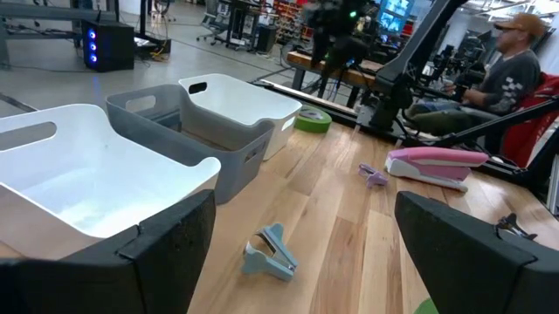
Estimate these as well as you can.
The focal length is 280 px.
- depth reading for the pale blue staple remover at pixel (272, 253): 28.9 centimetres
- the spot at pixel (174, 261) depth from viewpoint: 7.5 centimetres
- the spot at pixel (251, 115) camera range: 58.9 centimetres
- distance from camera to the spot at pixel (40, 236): 20.6 centimetres
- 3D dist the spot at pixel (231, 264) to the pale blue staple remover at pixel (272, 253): 4.2 centimetres
